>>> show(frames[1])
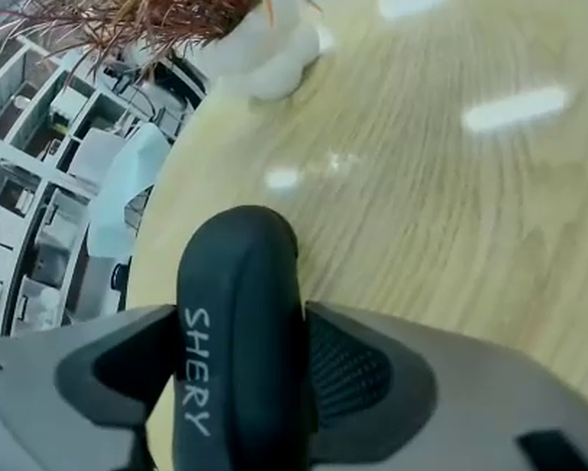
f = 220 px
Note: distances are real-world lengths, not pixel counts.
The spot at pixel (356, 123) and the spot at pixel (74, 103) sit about 2298 millimetres from each other.
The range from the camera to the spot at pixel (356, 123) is 139 millimetres.
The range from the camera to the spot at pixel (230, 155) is 202 millimetres.
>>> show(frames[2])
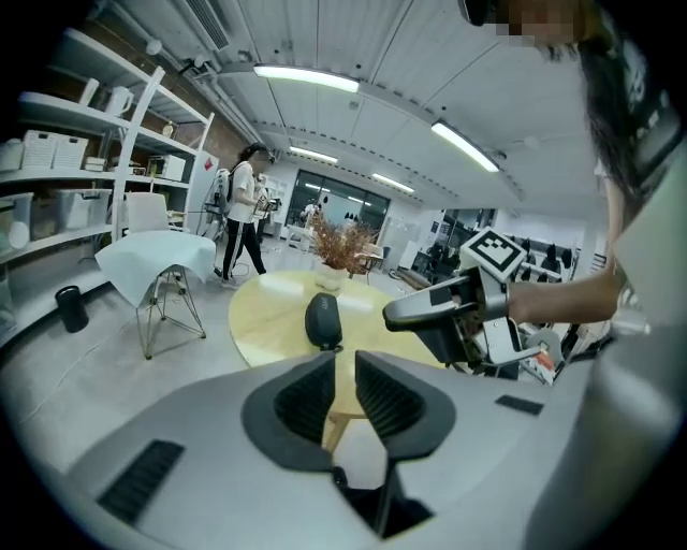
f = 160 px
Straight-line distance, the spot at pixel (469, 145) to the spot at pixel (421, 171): 2062 millimetres.
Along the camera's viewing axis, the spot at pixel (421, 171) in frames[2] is 3285 millimetres out.
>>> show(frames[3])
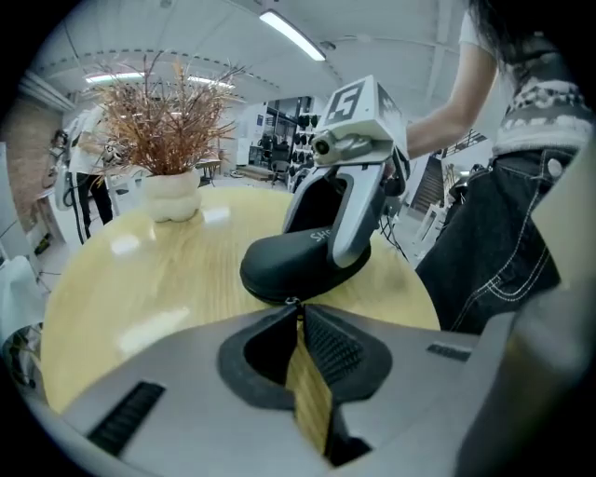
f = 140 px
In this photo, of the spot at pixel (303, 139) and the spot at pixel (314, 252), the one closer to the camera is the spot at pixel (314, 252).
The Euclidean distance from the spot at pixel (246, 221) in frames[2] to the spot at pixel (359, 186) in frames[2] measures 4074 millimetres.
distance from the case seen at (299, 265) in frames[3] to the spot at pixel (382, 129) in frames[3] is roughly 130 millimetres
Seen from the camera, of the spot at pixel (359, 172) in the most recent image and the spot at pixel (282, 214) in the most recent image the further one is the spot at pixel (282, 214) in the most recent image.
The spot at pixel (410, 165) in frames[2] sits 3243 millimetres from the camera.
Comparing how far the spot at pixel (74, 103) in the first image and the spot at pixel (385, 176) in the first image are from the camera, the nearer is the spot at pixel (385, 176) in the first image.
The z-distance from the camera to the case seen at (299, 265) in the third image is 105 millimetres.
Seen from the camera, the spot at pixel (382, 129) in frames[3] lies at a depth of 88 millimetres.
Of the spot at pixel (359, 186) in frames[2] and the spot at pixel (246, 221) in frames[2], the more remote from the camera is the spot at pixel (359, 186) in frames[2].
